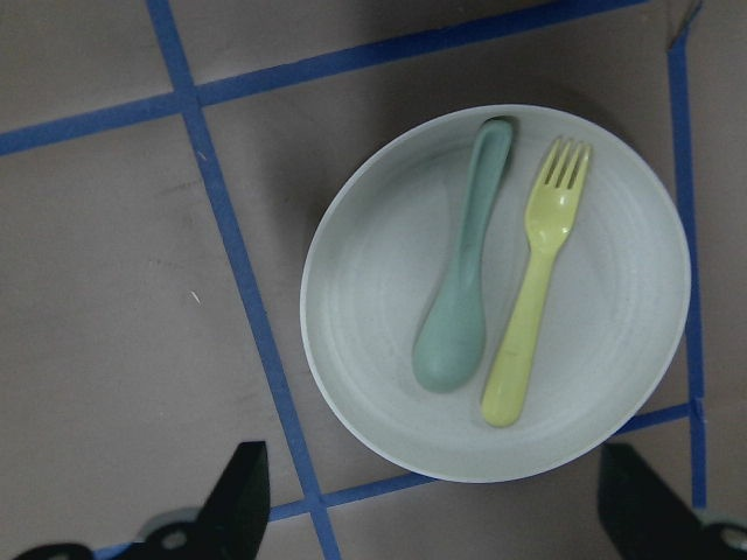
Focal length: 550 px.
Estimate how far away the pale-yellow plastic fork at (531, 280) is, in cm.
30.6
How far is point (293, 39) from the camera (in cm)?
25.2
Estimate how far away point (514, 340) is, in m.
0.297
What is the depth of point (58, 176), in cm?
26.2
